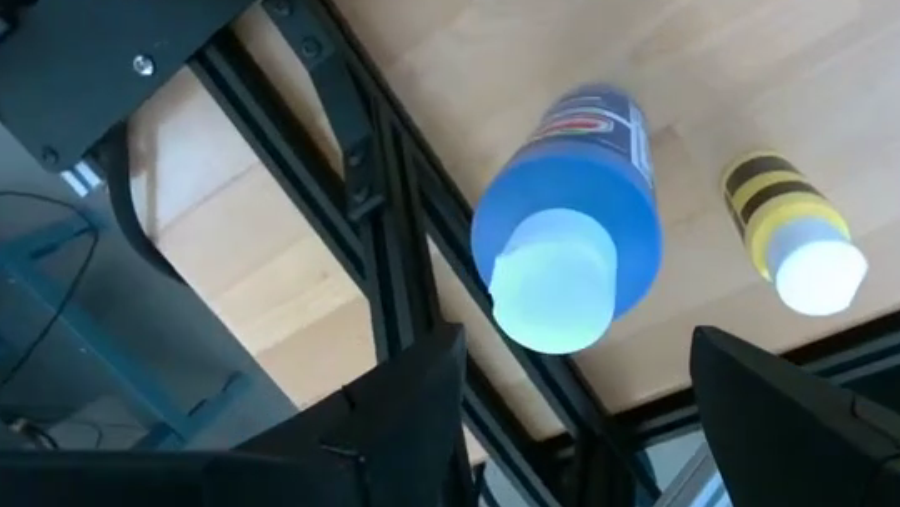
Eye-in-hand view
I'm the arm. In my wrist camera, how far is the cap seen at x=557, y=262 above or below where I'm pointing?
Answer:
up by 1.3 cm
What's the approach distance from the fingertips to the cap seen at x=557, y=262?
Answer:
1.4 cm
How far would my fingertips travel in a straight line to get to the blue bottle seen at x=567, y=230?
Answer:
2.8 cm
